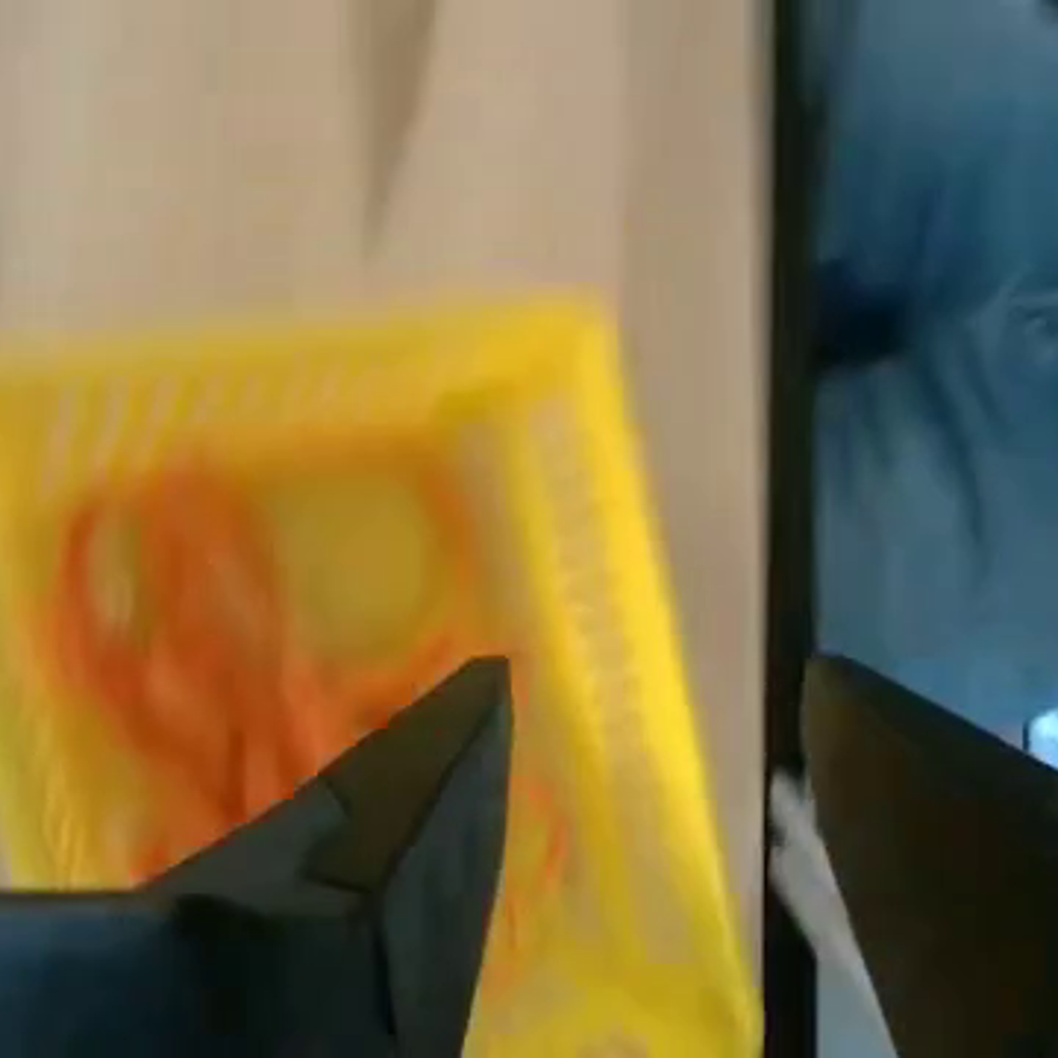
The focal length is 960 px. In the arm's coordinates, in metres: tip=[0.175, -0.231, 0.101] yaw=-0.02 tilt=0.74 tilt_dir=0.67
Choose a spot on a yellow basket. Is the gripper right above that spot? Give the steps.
Yellow basket: pixel (571, 1000)
Spot straight below the gripper: (335, 672)
Offset right in the image ≈ 0.051 m
Offset up in the image ≈ -0.073 m
Image right, in the arm's axes = (cos(yaw), sin(yaw)) = (cos(-0.02), sin(-0.02)) = (1.000, -0.020)
Image up, in the arm's axes = (-sin(yaw), cos(yaw)) = (0.020, 1.000)
Move = offset right × image right + offset up × image up = 0.051 × (1.000, -0.020) + (-0.073) × (0.020, 1.000) = (0.050, -0.074) m
New position = tip + move = (0.175, -0.231) + (0.050, -0.074) = (0.225, -0.305) m
Length of the move = √(0.050² + (-0.074)²) = 0.089 m
Lined up (within 0.02 m)? 0.089 ≥ 0.02, so no
